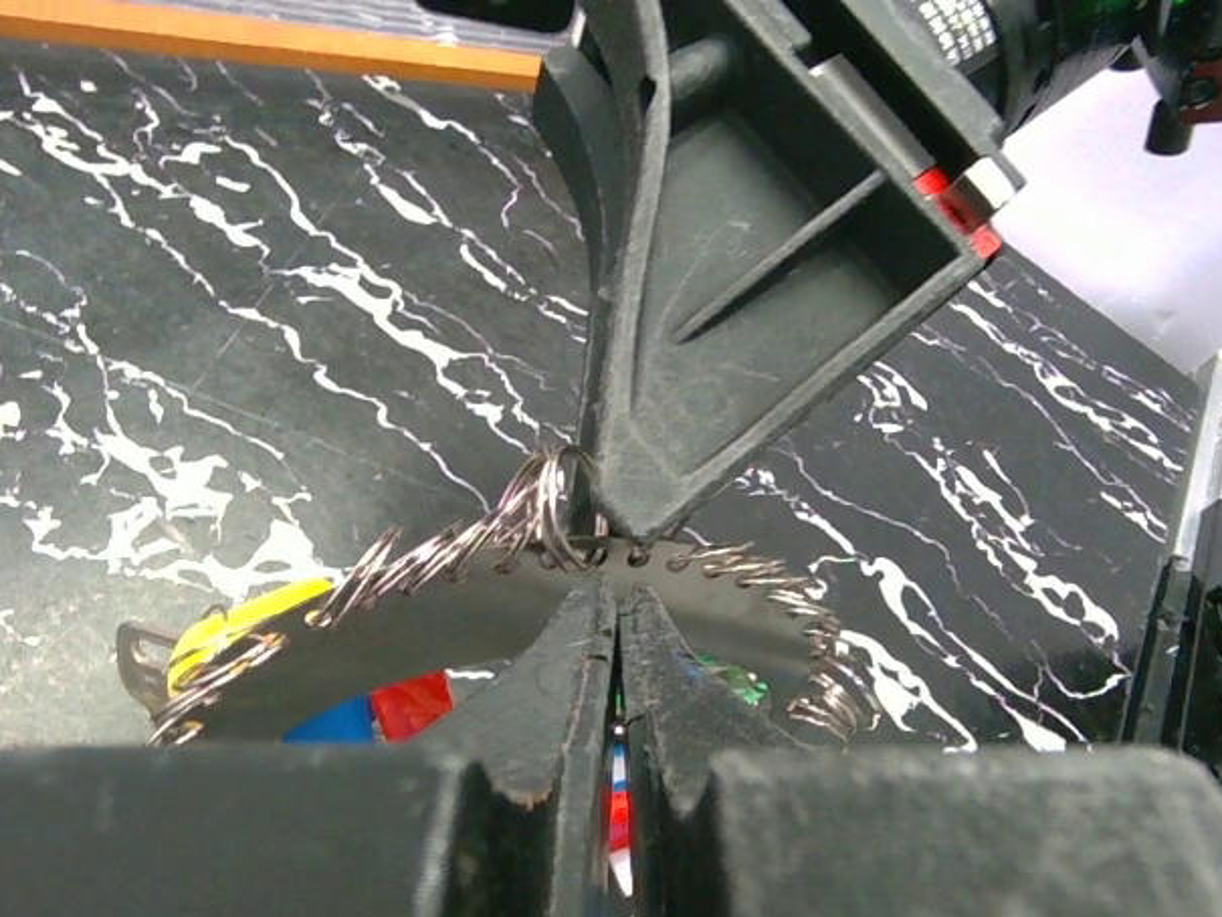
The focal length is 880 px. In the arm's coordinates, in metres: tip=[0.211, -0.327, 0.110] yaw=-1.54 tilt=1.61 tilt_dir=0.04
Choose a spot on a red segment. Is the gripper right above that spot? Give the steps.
Red segment: pixel (411, 701)
Spot straight below the gripper: (616, 597)
Error right in the image ≈ -0.026 m
Error up in the image ≈ -0.004 m
Image right, in the arm's axes = (cos(yaw), sin(yaw)) = (cos(-1.54), sin(-1.54)) = (0.031, -1.000)
Image up, in the arm's axes = (-sin(yaw), cos(yaw)) = (1.000, 0.031)
Move = error right × image right + error up × image up = -0.026 × (0.031, -1.000) + (-0.004) × (1.000, 0.031) = (-0.005, 0.026) m
Target = tip + move = (0.211, -0.327) + (-0.005, 0.026) = (0.206, -0.301) m
Distance to move = √((-0.005)² + 0.026²) = 0.026 m
Lined up (within 0.02 m)? 0.026 ≥ 0.02, so no
